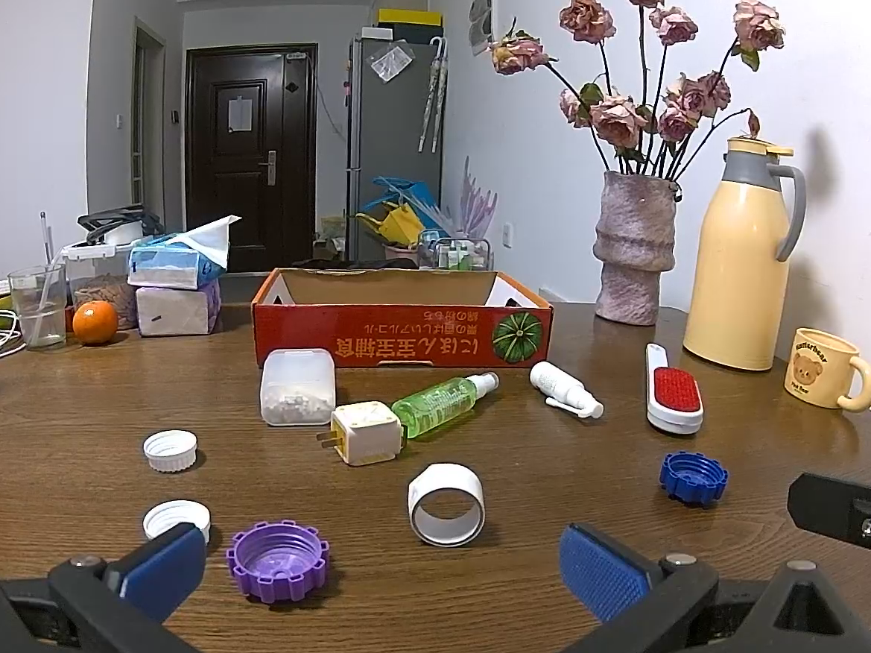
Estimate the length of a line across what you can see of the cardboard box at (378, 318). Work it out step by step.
Actual span ≈ 32.2 cm
Edges: (252, 316), (551, 321)
Span in the image = √((551 − 252)² + (321 − 316)²) = 299 px
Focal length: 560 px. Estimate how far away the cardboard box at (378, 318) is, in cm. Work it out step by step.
Distance = focal length × actual span / span in the image = 560 × 32.2 / 299 = 60.3 cm
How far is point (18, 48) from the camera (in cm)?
207.6
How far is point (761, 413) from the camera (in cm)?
51.4
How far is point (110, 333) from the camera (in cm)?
67.1
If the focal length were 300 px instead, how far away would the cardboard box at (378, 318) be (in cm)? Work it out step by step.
Distance = focal length × actual span / span in the image = 300 × 32.2 / 299 = 32.3 cm
